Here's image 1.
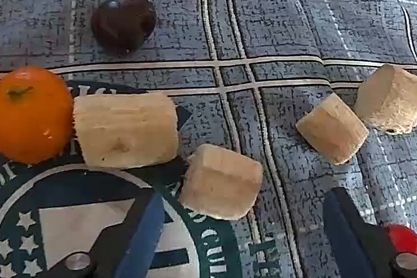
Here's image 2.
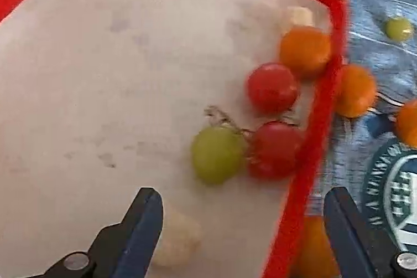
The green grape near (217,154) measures 0.027 m across.
